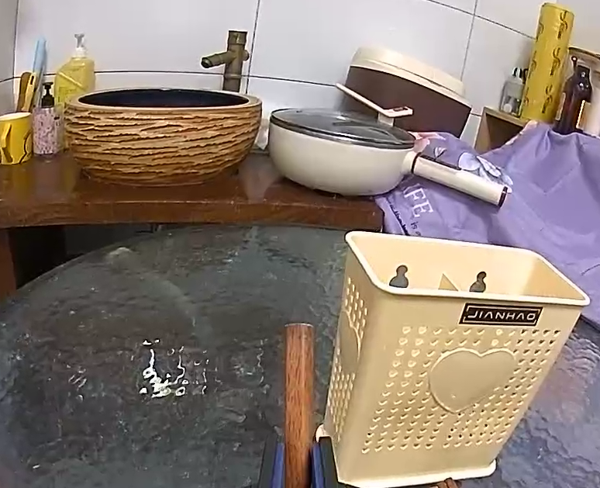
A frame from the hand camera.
The spot at pixel (412, 20) vs the spot at pixel (258, 288), which is nearer the lens? spot at pixel (258, 288)
what is distance of the spot at pixel (139, 131) to the camera
Measure in centimetres. 73.1
How much more distant than the spot at pixel (413, 247) is the spot at pixel (181, 257)? Measure in centimetres. 28.7
Can you tell if the spot at pixel (429, 378) is more than 54 centimetres away from the camera? no
